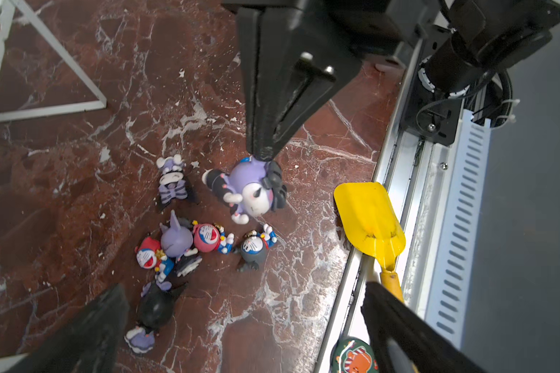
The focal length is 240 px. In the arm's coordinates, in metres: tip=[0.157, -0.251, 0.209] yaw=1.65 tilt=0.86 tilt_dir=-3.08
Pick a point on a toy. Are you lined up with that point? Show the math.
Toy: pixel (252, 189)
Where the gripper would land if it went straight down: (238, 278)
Gap right in the image ≈ 0.007 m
Gap up in the image ≈ 0.052 m
Image right, in the arm's axes = (cos(yaw), sin(yaw)) = (cos(1.65), sin(1.65)) = (-0.079, 0.997)
Image up, in the arm's axes = (-sin(yaw), cos(yaw)) = (-0.997, -0.079)
Move = gap right · image right + gap up · image up = 0.007 · (-0.079, 0.997) + 0.052 · (-0.997, -0.079) = (-0.052, 0.003) m
New position = tip + move = (0.157, -0.251) + (-0.052, 0.003) = (0.105, -0.248) m
Length of the move = √((-0.052)² + 0.003²) = 0.052 m
Lined up (within 0.02 m)? 0.052 ≥ 0.02, so no
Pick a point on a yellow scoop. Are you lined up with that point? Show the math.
Yellow scoop: pixel (375, 234)
Where the gripper would land if it went straight down: (238, 278)
Gap right in the image ≈ 0.151 m
Gap up in the image ≈ 0.039 m
Image right, in the arm's axes = (cos(yaw), sin(yaw)) = (cos(1.65), sin(1.65)) = (-0.079, 0.997)
Image up, in the arm's axes = (-sin(yaw), cos(yaw)) = (-0.997, -0.079)
Move = gap right · image right + gap up · image up = 0.151 · (-0.079, 0.997) + 0.039 · (-0.997, -0.079) = (-0.051, 0.147) m
New position = tip + move = (0.157, -0.251) + (-0.051, 0.147) = (0.106, -0.104) m
Length of the move = √((-0.051)² + 0.147²) = 0.156 m
Lined up (within 0.02 m)? 0.156 ≥ 0.02, so no
